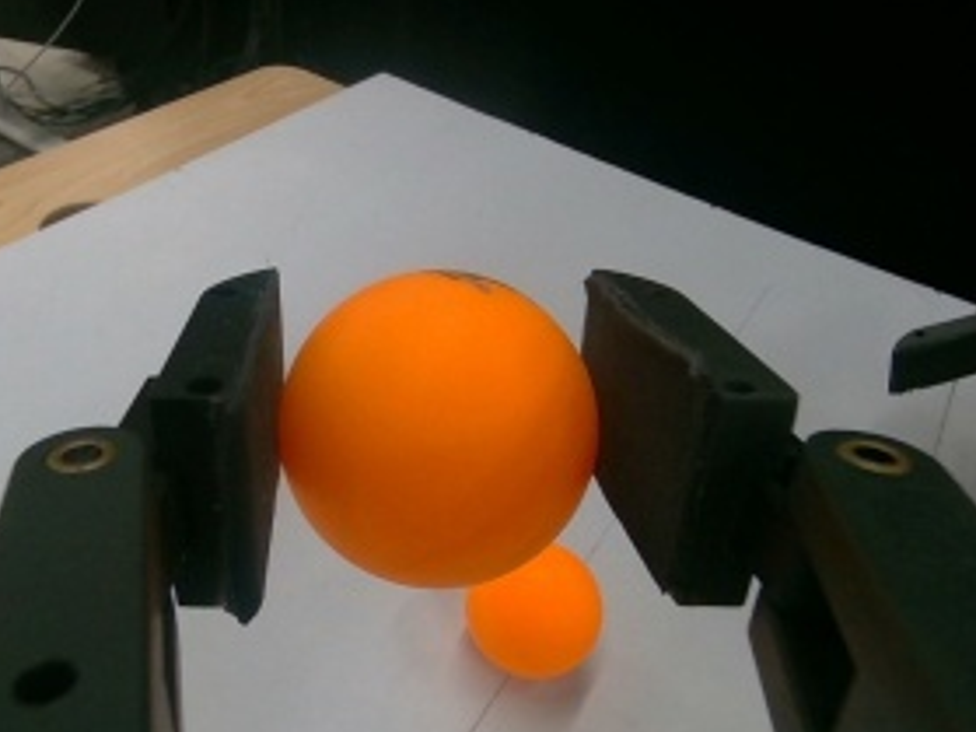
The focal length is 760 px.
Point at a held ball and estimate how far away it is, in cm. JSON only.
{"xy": [439, 429], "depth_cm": 8.6}
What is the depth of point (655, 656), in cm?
24.2
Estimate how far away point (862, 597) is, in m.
0.061
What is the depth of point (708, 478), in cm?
8.2
